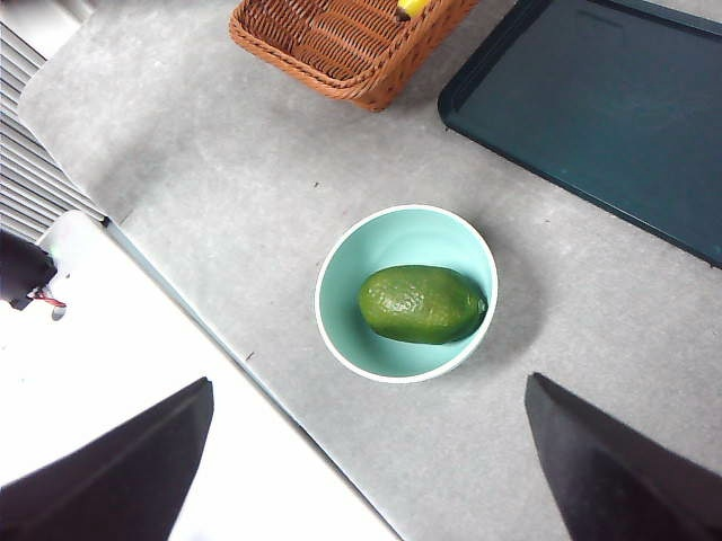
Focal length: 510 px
Question: Is the gripper pointing at the teal bowl near (410,233) tightly enough, meaning within 30 mm? Return a boolean.
Answer: False

Question: vertical offset, wrist-cam image, gripper line to the dark tray near (595,92)
(in mm) Just the number. Count down as positive.
Answer: -57

Question: quick check: the dark tray near (595,92) left or right of the tool tip
Answer: right

